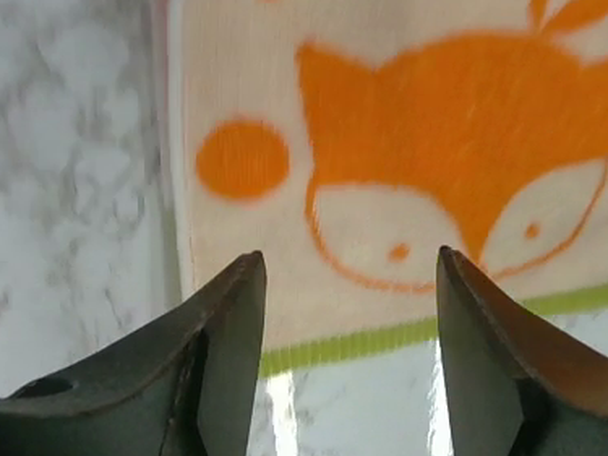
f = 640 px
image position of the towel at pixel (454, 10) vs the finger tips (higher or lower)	higher
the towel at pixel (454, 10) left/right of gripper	right
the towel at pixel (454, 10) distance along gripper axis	11.4 cm
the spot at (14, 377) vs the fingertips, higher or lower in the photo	lower
